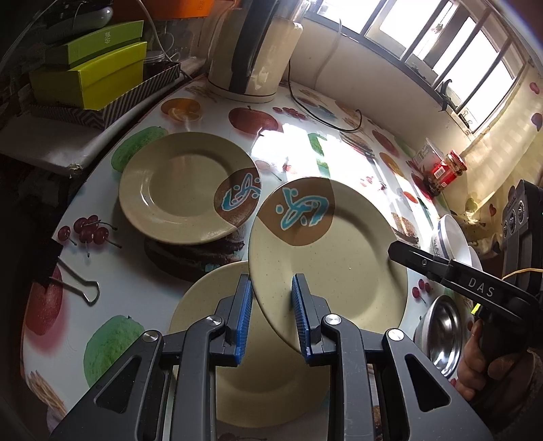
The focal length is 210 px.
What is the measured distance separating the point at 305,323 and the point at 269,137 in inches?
11.03

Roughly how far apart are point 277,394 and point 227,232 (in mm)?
149

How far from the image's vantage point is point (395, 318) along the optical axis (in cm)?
13.7

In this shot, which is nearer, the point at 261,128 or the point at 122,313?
the point at 122,313

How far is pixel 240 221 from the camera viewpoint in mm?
186

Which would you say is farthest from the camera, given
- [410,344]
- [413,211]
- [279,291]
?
[413,211]

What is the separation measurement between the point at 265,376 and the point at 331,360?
11.0 centimetres

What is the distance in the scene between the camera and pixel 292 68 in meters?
0.453

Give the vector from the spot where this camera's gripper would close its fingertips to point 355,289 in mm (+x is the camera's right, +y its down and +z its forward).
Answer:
(66, 13, 16)

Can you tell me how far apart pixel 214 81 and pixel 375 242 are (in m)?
0.372

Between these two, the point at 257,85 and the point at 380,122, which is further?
the point at 380,122

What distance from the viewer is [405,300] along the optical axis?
0.480 feet

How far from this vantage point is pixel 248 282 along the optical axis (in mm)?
112

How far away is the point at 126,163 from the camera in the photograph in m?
0.195

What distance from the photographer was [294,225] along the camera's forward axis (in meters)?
0.148

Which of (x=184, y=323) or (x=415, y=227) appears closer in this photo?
(x=184, y=323)

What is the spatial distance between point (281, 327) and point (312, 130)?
344 millimetres

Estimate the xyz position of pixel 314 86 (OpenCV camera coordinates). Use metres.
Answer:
(0.129, -0.407, 0.491)

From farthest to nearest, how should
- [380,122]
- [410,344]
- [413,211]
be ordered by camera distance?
[380,122] → [413,211] → [410,344]

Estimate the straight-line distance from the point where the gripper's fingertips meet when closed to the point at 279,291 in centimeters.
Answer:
1.3

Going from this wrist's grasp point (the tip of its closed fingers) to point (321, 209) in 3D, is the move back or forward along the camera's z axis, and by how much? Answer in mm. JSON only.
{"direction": "forward", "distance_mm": 33}

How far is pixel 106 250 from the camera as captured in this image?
0.149 m

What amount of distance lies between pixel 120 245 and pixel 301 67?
0.590 metres

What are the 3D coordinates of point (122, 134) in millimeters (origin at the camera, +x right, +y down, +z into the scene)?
(-233, -147, 243)

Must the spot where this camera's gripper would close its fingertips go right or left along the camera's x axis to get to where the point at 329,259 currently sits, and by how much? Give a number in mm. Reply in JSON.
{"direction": "right", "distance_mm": 45}

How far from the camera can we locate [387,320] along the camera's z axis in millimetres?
136

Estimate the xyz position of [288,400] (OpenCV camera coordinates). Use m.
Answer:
(0.016, 0.147, 0.132)
